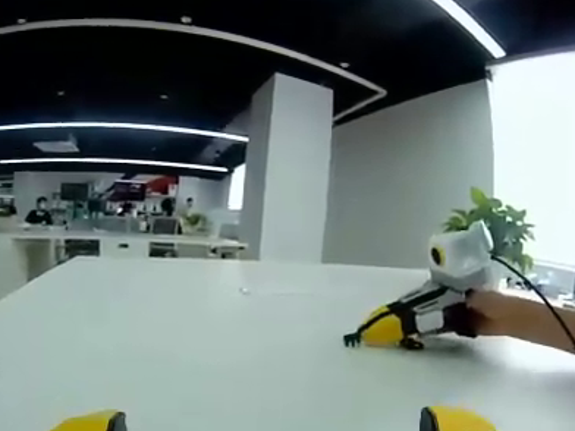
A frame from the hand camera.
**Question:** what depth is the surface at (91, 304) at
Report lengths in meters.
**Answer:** 0.39 meters.

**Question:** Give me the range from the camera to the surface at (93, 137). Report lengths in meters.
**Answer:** 4.46 meters.

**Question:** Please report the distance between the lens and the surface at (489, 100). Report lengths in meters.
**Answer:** 2.25 meters.

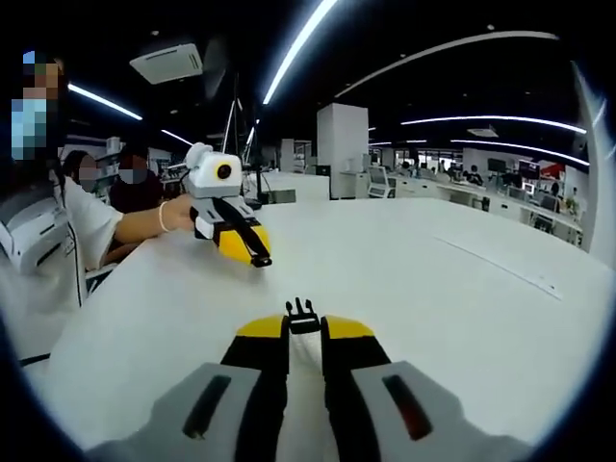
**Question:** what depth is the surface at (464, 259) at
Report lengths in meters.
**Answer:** 0.24 meters.

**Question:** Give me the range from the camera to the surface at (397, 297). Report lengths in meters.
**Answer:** 0.18 meters.

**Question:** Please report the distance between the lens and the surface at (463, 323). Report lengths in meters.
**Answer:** 0.13 meters.

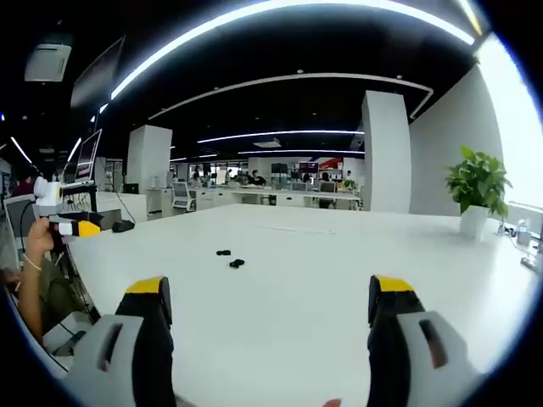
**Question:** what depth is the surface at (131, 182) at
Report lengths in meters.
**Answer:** 3.83 meters.

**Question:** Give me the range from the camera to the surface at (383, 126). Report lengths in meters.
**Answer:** 2.36 meters.

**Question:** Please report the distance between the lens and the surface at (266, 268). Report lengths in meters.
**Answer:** 0.33 meters.

